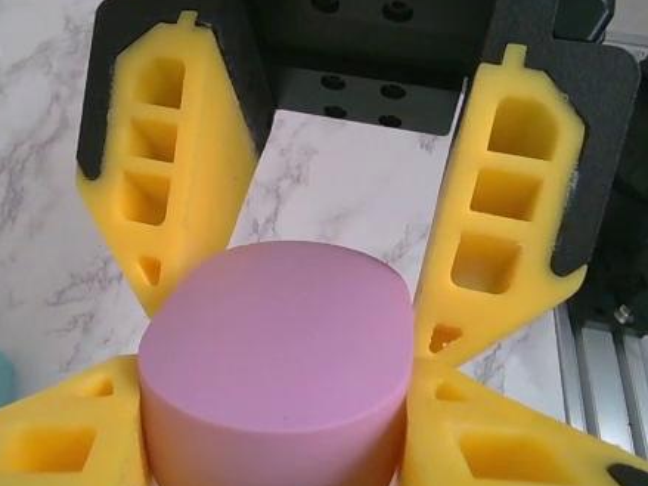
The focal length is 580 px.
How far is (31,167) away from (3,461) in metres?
0.489

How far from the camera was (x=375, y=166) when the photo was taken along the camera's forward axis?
53.3 cm

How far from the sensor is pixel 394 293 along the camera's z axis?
0.093 metres

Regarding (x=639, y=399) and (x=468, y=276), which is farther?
(x=639, y=399)

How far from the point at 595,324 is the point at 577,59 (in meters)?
0.406

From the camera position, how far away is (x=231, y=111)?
0.427ft

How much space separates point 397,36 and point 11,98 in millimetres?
526

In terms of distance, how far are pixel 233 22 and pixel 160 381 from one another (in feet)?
0.269

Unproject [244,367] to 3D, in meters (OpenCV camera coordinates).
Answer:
(-0.010, 0.016, 0.073)

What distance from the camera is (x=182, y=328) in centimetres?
8.1

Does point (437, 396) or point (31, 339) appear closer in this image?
point (437, 396)

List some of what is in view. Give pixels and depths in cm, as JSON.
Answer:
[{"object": "case", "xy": [275, 406], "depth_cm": 6.7}]

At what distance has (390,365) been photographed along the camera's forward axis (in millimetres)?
76

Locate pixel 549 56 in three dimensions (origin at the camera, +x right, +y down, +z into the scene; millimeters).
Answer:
(38, -32, 101)

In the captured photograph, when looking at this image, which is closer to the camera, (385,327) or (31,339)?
(385,327)

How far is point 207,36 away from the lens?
11.1 centimetres

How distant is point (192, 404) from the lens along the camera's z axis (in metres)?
0.067

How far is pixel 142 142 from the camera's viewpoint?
117 millimetres
